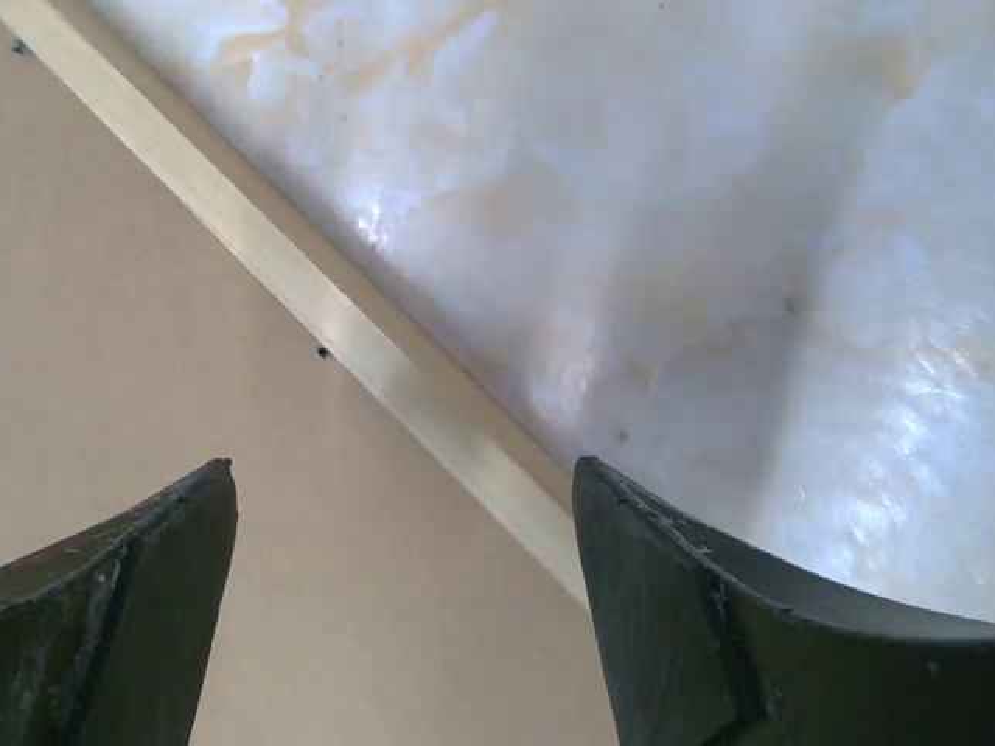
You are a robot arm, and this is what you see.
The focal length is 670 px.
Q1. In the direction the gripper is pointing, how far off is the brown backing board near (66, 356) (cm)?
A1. About 7.8 cm, forward only.

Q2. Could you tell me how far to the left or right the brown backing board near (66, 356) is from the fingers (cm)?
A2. Close to 12.2 cm left.

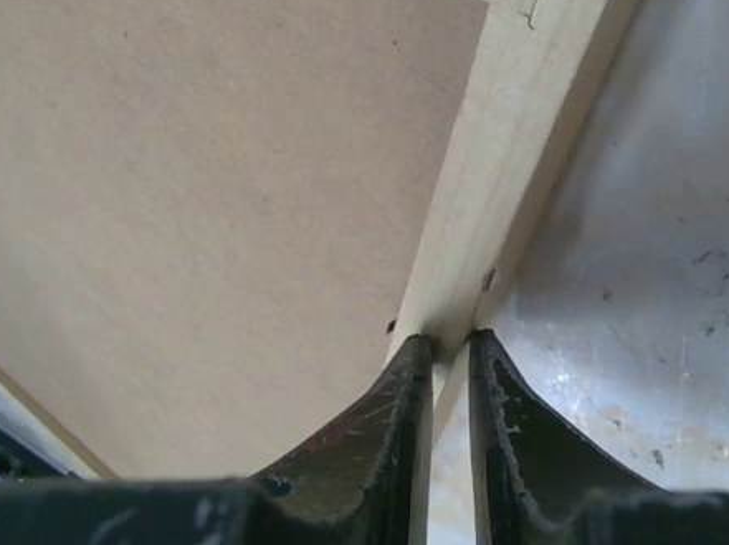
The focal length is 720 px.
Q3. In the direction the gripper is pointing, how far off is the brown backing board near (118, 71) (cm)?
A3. About 6.5 cm, forward only.

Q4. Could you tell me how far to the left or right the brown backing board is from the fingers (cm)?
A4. Close to 8.3 cm left.

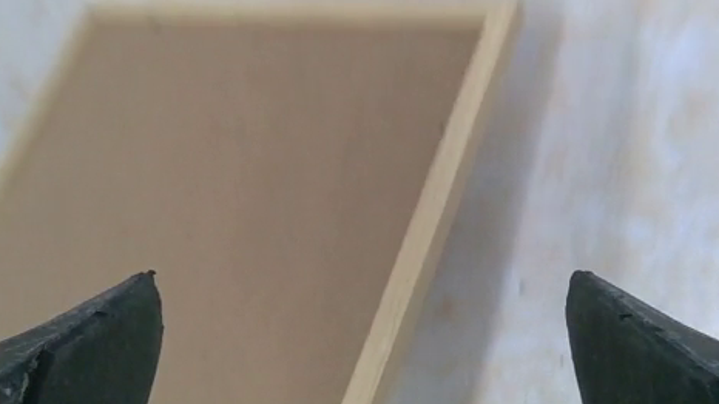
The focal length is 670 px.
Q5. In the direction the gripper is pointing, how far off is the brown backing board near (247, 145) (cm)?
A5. About 27.3 cm, forward only.

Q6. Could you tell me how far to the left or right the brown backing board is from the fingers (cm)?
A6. Close to 9.7 cm left.

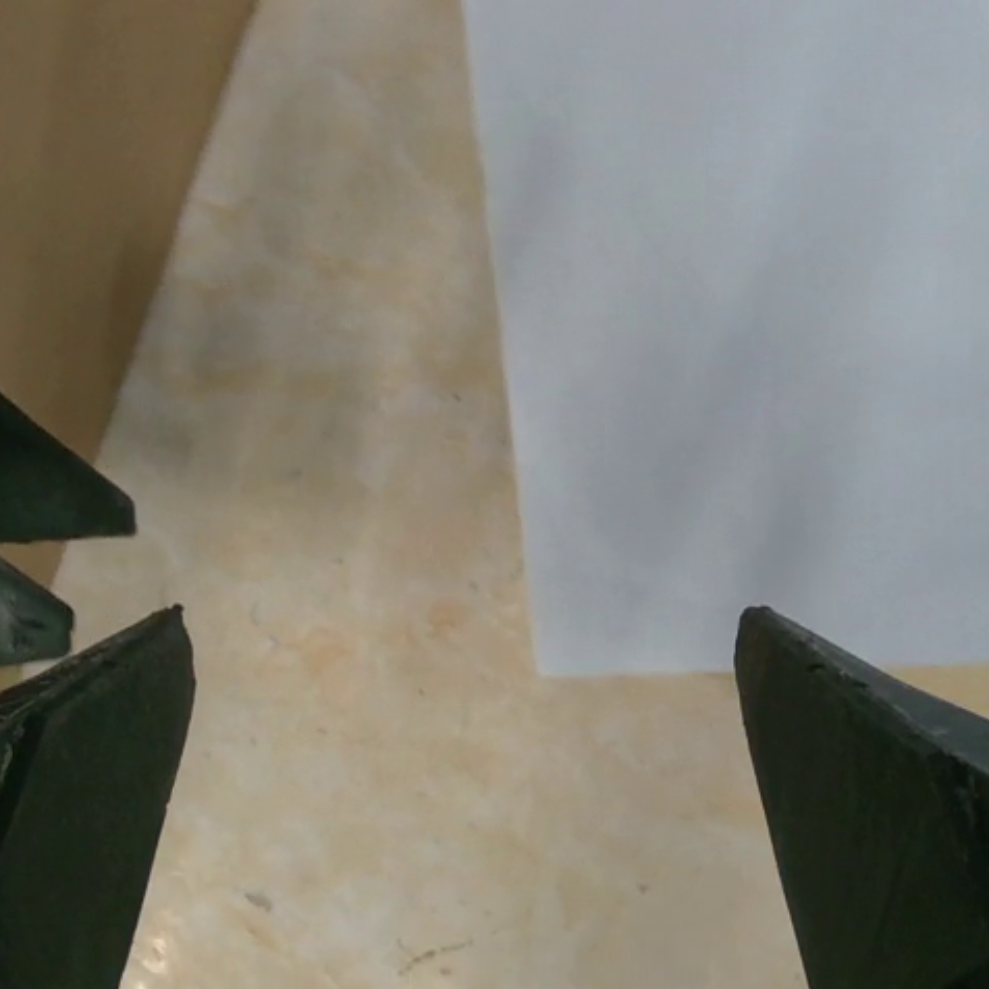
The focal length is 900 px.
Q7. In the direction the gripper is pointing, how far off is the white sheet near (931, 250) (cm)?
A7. About 12.4 cm, forward only.

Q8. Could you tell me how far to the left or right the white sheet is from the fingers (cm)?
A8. Close to 12.2 cm right.

